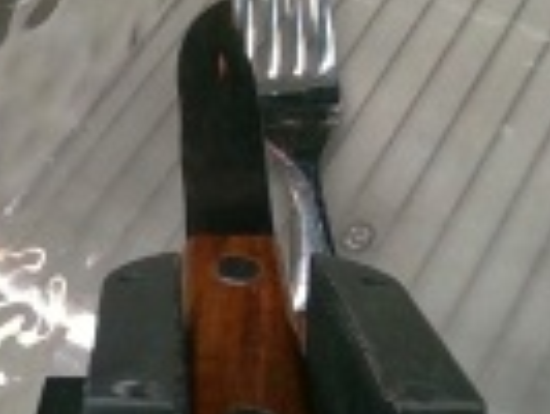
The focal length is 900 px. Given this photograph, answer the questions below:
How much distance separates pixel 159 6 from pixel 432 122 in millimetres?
76

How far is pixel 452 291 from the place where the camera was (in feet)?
0.65

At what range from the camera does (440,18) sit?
0.24 m

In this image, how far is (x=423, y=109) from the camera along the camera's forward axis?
222 millimetres

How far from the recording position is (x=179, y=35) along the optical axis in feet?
0.77

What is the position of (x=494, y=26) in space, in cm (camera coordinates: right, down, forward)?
(5.3, -4.4, 23.5)

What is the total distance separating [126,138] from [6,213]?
0.03 m

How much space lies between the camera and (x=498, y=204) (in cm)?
20.8

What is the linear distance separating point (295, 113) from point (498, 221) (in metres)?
0.05

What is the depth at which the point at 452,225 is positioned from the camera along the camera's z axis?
0.20 metres

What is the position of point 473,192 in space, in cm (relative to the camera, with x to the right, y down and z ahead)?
(4.3, -0.3, 21.0)

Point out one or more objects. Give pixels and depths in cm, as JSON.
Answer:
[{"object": "fork", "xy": [283, 14], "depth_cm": 22.0}]

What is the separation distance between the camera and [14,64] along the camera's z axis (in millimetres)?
187

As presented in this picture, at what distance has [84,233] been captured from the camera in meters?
0.20

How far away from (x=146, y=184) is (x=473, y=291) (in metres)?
0.08
